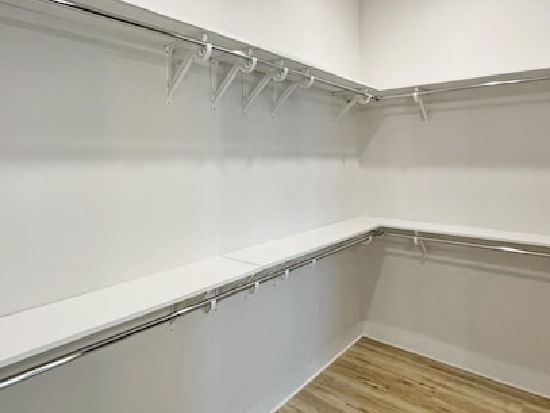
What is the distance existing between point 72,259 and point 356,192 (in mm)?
2147

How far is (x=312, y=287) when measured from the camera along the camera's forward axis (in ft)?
8.20

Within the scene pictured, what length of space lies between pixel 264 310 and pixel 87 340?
1012 millimetres

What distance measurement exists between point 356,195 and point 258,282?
1.40m

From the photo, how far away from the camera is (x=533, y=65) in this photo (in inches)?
87.9

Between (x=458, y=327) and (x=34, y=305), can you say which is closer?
(x=34, y=305)

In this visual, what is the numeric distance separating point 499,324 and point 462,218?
70 cm

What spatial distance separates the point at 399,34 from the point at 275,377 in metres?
2.45

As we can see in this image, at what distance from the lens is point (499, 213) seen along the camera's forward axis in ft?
8.05

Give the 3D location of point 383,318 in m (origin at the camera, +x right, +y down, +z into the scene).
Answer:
(0.82, 0.86, 3.01)

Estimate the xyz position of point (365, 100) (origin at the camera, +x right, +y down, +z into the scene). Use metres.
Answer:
(0.61, -0.73, 2.54)

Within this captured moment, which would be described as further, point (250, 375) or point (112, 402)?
point (250, 375)

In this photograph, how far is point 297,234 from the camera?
2262mm

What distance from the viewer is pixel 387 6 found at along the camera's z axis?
2.71 metres

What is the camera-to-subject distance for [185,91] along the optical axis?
1556 mm

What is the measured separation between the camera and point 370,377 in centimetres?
257

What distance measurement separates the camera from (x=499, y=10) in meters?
2.31

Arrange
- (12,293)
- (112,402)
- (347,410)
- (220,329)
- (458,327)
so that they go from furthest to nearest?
1. (458,327)
2. (347,410)
3. (220,329)
4. (112,402)
5. (12,293)

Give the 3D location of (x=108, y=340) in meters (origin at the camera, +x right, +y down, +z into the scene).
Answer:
(-0.52, 0.42, 1.15)

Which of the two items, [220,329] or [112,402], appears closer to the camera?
[112,402]

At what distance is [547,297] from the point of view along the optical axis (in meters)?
2.38

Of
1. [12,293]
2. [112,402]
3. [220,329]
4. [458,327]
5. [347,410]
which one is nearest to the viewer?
[12,293]

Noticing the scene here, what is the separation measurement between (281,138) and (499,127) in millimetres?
1395
